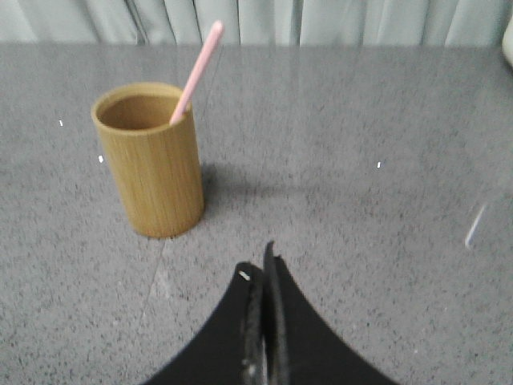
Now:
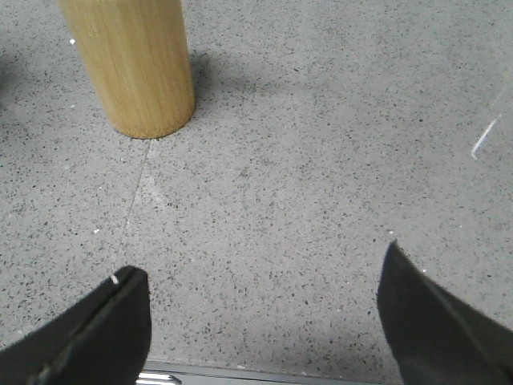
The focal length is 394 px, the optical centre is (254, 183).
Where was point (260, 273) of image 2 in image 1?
hidden
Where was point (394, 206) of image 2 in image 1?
[384, 292]
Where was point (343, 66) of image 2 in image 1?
[330, 172]
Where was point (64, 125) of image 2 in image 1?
[90, 229]
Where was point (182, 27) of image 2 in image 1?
[195, 147]
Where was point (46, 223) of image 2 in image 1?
[70, 316]
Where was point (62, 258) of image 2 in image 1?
[83, 349]
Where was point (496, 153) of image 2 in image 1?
[470, 243]
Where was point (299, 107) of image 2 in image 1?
[294, 206]
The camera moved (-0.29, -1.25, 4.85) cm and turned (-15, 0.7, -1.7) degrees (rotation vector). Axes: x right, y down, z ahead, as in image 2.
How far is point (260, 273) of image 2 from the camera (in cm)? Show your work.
In image 1: hidden, so can't triangulate
Depth ≈ 28.0 cm
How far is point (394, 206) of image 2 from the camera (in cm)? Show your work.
In image 1: (384, 292)
Lens distortion: small
Corrected for the turn = (384, 292) rotated by (15, -0.7, 1.7) degrees = (372, 190)
Parallax in x = 372 - 394 = -22 px
Pixels from centre = 372 - 254 = 118 px
Depth = (focal length × move right - pixels from centre × move ahead) / parallax = (394 × (-0.29) - 118 × 4.85) / (-22) = (-114.26 - 572.3) / (-22) = -686.56 / (-22) = 31.2 cm
